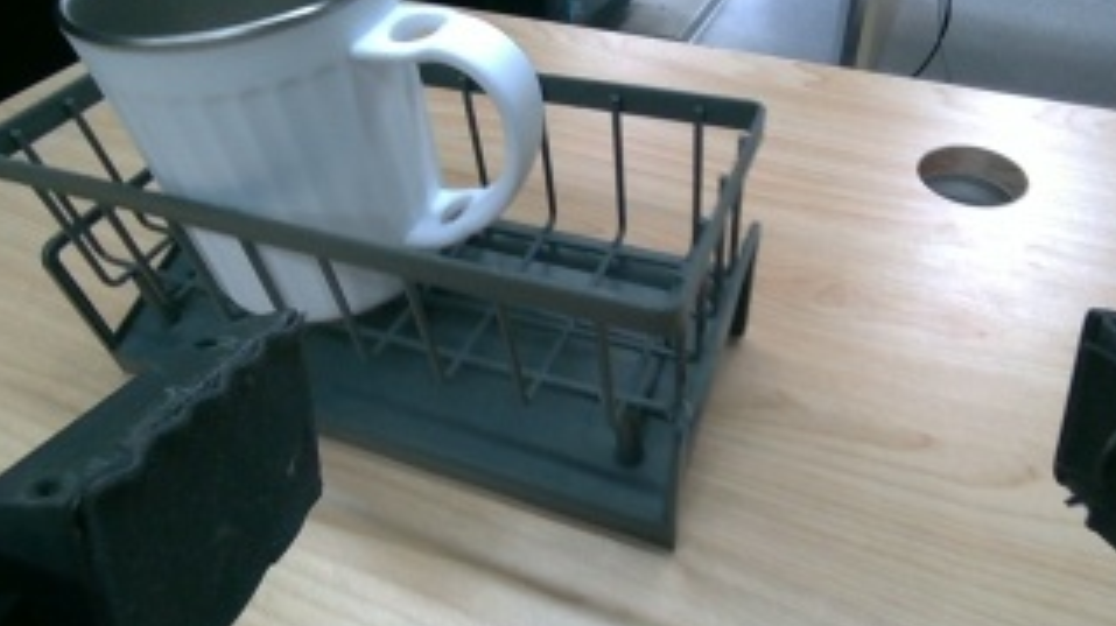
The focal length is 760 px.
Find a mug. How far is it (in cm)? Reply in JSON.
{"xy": [250, 36], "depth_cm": 17.4}
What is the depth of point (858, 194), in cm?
35.8
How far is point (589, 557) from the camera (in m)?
0.234
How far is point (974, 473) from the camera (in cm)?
24.8
